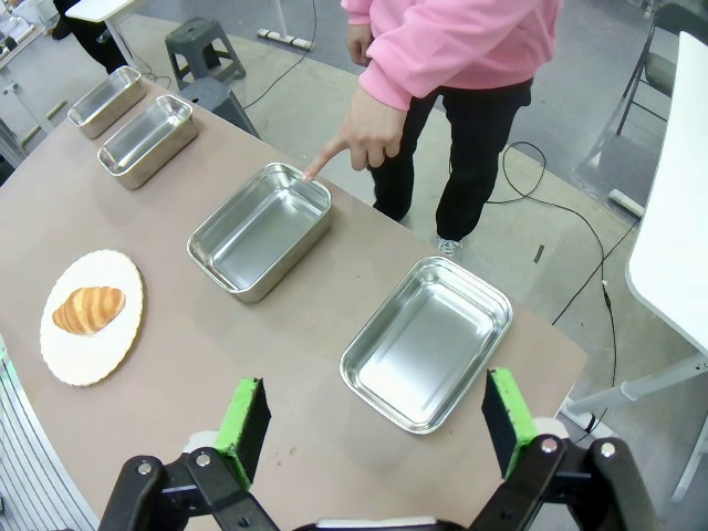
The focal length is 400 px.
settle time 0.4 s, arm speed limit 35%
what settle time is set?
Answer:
0.4 s
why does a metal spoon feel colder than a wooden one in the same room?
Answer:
Metal conducts heat away from your hand faster than wood does.
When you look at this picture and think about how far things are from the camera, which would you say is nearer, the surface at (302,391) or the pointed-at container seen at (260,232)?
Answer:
The surface at (302,391).
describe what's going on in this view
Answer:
A tan table holds several metal trays and a croissant on a white plate. A person in a pink top and dark pants stands beside it, touching the rim of one tray with a finger. Black gripper jaws with green pads are visible at the bottom, with stools, cables and a white table in the background.
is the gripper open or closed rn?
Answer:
Open
